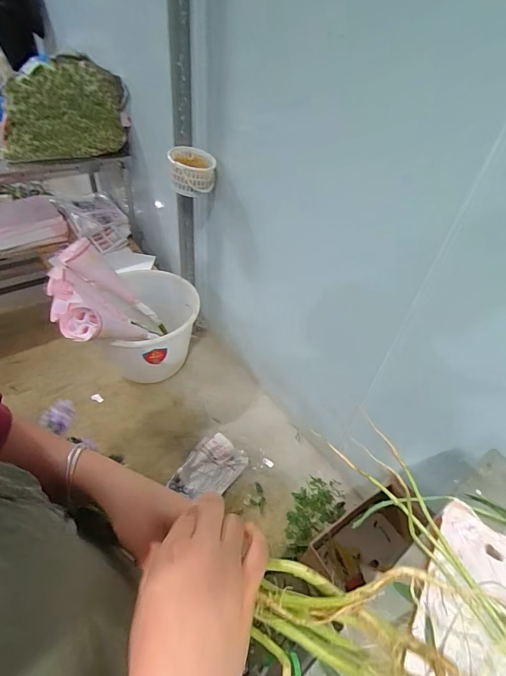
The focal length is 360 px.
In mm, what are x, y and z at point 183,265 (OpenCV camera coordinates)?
(-342, -354, 1741)

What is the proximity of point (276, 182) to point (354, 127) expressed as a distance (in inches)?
18.10

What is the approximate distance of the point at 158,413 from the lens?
65.13 inches

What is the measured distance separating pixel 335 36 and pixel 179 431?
1.462 metres

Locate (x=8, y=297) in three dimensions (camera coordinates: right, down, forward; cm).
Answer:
(-133.8, -22.3, 194.2)

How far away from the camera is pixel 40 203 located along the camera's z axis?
2204mm

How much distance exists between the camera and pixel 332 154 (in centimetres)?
111.6

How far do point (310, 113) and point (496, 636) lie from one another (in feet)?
3.972

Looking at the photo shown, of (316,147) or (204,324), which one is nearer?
(316,147)

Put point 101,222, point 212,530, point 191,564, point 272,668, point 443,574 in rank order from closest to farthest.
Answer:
1. point 191,564
2. point 212,530
3. point 443,574
4. point 272,668
5. point 101,222

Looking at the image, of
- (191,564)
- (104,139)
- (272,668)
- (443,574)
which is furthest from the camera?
(104,139)

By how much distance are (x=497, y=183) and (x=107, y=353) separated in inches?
65.88

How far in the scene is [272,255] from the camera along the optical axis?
1.638 meters

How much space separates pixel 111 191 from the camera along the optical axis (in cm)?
224.1

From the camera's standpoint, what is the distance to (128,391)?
1714 mm

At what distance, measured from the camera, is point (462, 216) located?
2.679 ft

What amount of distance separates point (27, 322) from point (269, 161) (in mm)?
1567

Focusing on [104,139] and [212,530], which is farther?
[104,139]

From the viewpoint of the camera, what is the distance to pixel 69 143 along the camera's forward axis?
165.1 cm

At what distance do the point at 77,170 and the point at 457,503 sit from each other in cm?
201.0

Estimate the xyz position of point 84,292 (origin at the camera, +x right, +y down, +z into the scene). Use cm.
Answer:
(-74.1, -19.9, 156.1)

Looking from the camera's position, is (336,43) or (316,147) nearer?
(336,43)

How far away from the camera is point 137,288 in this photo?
1700mm
